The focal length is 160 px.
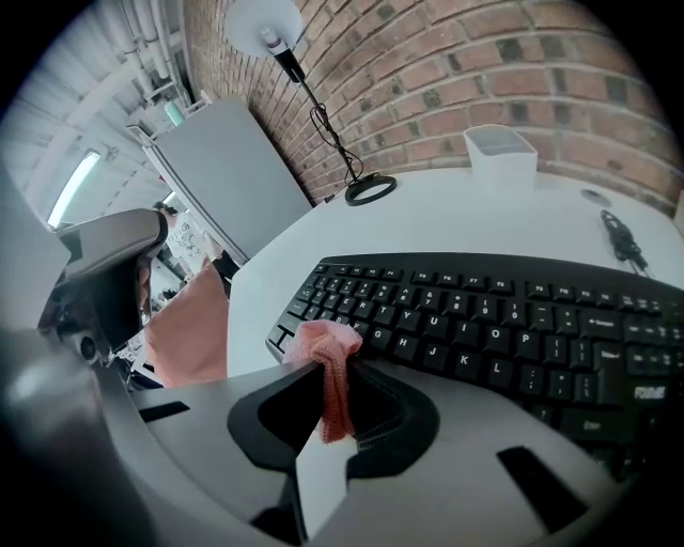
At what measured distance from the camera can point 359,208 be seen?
35.0 centimetres

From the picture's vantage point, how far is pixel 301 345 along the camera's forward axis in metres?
0.112

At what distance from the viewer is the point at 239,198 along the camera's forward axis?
690 mm

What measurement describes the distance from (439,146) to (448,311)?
16.55 inches

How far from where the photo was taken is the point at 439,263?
11.9 centimetres

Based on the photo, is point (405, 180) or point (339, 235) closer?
point (339, 235)

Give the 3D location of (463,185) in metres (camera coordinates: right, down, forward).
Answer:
(0.221, -0.163, 0.221)

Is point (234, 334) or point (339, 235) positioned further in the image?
point (339, 235)

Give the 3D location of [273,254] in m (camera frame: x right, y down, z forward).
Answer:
(-0.176, -0.062, 0.417)

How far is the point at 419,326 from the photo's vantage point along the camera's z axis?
96 millimetres

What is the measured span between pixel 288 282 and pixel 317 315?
133mm

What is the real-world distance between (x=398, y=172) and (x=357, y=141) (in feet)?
0.572

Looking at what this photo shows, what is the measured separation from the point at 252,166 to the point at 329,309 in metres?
0.892

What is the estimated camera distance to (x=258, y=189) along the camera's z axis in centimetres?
72.3

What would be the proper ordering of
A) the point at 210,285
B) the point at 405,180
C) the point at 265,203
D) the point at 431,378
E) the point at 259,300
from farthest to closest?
the point at 265,203 → the point at 210,285 → the point at 405,180 → the point at 259,300 → the point at 431,378

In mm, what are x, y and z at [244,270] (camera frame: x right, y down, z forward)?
(-290, -21, 459)

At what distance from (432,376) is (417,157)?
49.2cm

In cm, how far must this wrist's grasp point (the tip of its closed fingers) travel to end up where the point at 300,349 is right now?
2.1

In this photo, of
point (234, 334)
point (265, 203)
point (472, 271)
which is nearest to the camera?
point (472, 271)

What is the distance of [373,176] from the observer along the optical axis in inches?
17.52

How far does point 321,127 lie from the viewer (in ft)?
1.577

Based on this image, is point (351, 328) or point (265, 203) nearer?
point (351, 328)

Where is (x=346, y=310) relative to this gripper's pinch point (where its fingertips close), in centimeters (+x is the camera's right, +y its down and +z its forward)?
(1.4, -2.5, 3.0)

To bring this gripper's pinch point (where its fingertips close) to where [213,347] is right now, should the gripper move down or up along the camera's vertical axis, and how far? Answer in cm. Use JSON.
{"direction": "down", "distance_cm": 17.3}

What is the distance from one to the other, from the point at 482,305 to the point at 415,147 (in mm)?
448

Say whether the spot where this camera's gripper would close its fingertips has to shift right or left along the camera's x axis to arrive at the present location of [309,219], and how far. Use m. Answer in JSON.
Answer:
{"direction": "left", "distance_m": 0.084}

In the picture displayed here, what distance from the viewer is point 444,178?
269 millimetres
